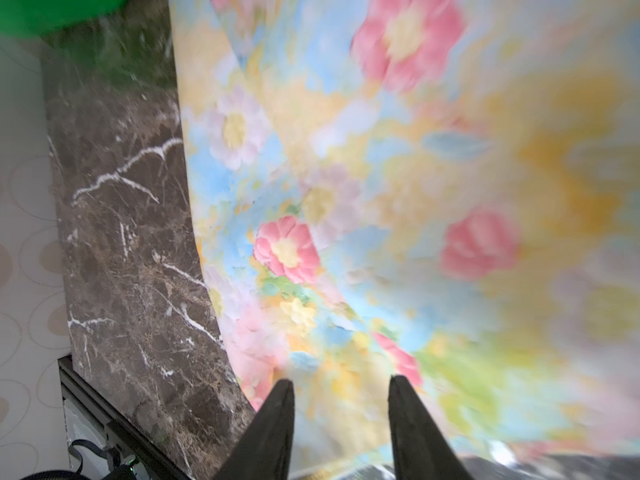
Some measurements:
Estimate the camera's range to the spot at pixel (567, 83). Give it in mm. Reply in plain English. By my estimate, the spot at pixel (567, 83) is 96 mm from the camera.
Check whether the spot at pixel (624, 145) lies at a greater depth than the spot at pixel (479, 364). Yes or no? no
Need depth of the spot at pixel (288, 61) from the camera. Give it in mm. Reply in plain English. The distance between the camera and the spot at pixel (288, 61) comes out to 166 mm.
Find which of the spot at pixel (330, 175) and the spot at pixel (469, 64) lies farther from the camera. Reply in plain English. From the camera's viewpoint, the farther of the spot at pixel (330, 175) and the spot at pixel (469, 64) is the spot at pixel (330, 175).
